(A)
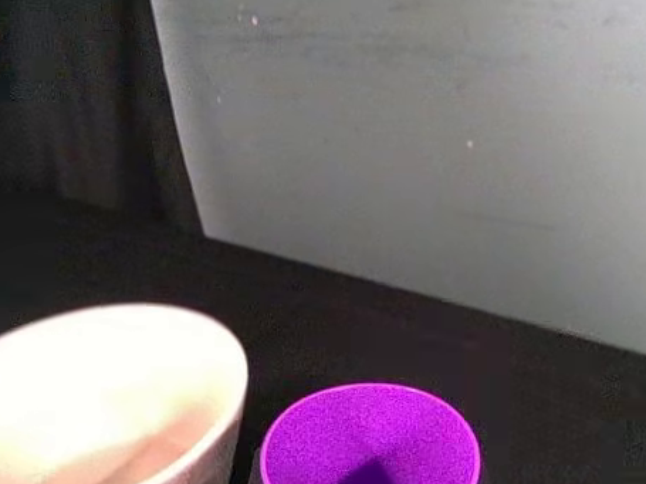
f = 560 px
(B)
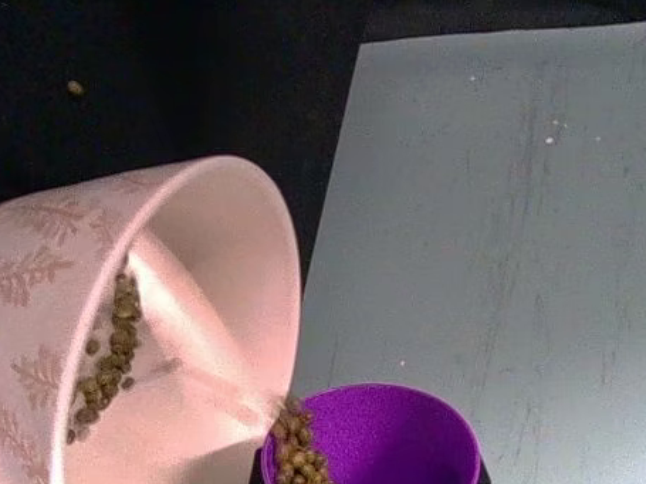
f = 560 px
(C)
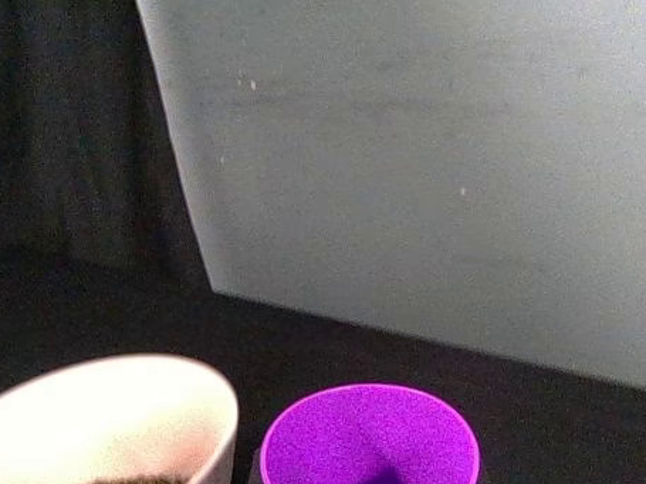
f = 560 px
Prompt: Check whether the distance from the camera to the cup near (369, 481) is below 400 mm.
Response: yep

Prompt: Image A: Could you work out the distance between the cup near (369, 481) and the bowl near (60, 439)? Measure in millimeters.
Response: 182 mm

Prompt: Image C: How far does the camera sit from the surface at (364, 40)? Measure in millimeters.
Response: 716 mm

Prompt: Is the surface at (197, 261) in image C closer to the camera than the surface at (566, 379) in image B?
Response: nope

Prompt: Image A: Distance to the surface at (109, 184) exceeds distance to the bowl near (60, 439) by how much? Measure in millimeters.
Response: 627 mm

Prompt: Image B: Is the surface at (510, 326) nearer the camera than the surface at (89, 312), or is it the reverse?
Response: the surface at (89, 312)

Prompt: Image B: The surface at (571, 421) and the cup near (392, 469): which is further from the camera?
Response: the surface at (571, 421)

